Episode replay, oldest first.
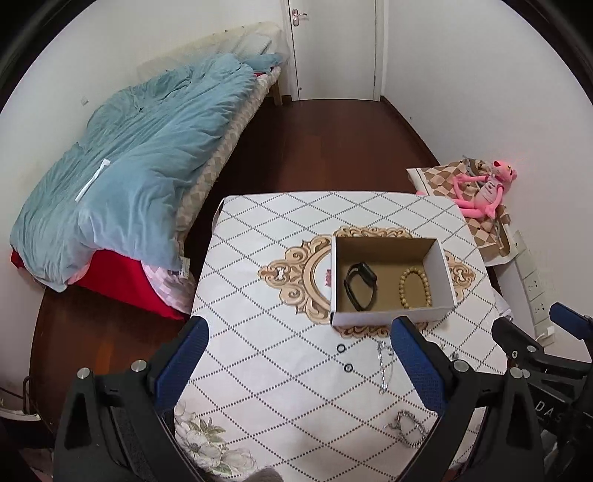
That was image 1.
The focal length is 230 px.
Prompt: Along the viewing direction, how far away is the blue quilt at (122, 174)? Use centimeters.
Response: 36.9cm or so.

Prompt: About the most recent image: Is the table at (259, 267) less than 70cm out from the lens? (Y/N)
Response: Y

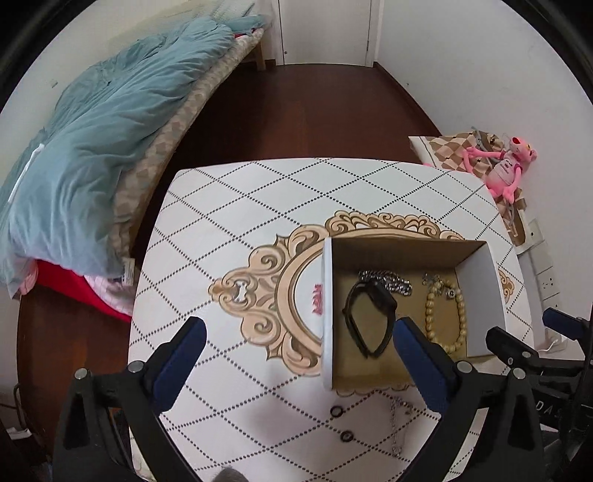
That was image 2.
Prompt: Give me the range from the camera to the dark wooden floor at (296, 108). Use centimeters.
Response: Roughly 118.0cm.

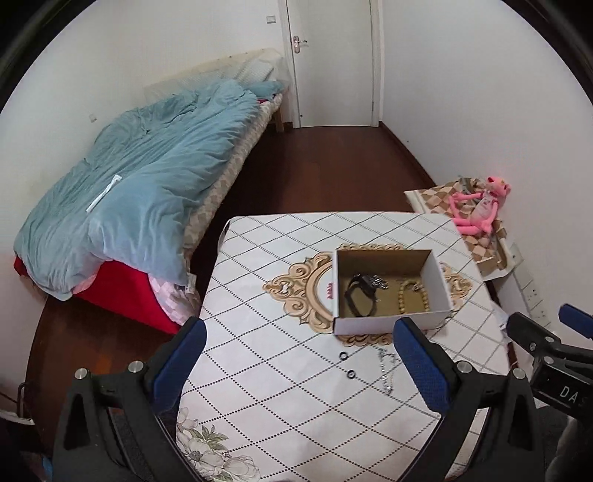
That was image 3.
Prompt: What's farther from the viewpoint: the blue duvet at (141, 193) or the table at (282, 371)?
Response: The blue duvet.

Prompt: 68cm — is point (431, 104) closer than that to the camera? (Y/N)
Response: N

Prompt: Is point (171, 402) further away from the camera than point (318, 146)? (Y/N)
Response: N

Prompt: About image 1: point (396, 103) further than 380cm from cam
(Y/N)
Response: N

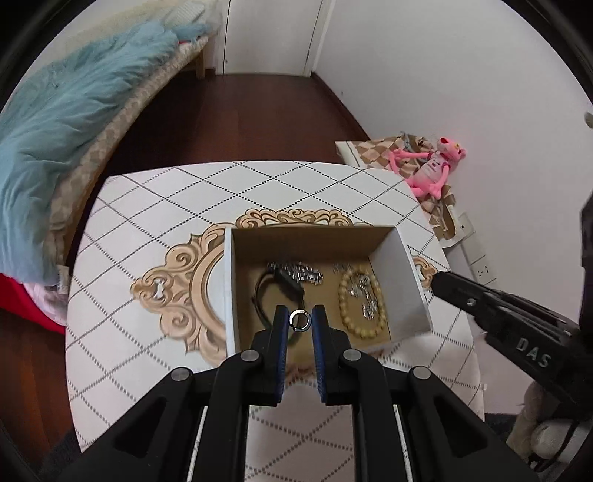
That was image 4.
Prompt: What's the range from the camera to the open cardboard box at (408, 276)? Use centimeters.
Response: Depth: 21.5cm.

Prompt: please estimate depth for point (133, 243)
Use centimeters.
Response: 23.7cm.

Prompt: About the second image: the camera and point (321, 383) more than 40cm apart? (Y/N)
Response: N

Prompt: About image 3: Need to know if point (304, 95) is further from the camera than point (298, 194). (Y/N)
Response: Y

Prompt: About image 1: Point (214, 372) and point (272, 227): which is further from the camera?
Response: Point (272, 227) is the more distant one.

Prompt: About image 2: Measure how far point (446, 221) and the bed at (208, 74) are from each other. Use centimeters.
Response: It comes to 86.0cm.

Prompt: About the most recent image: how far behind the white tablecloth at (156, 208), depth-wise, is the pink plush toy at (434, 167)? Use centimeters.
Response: Depth difference is 38.9cm.

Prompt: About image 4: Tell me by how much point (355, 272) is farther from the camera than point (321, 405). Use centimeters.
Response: 7.7cm.

